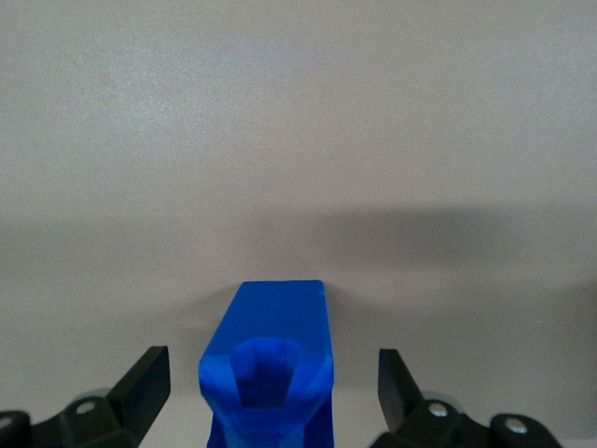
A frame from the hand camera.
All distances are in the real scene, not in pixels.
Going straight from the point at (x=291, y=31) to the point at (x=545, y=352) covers 22.3cm.
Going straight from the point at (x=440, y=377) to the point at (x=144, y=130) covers 21.3cm.
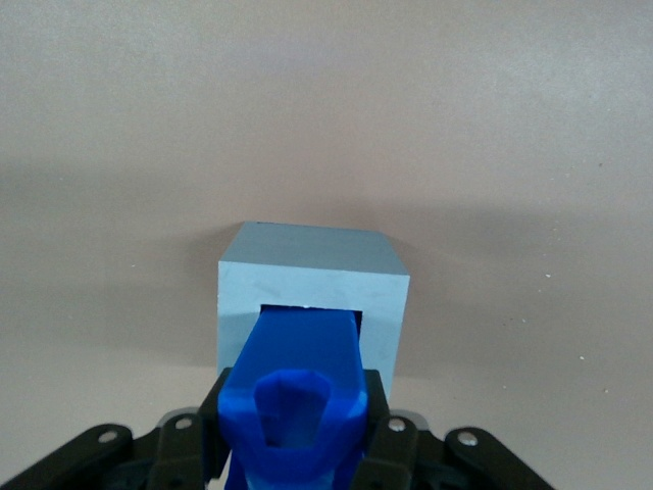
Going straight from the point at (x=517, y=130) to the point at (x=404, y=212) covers 8.8cm.
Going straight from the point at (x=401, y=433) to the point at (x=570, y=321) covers 24.8cm.
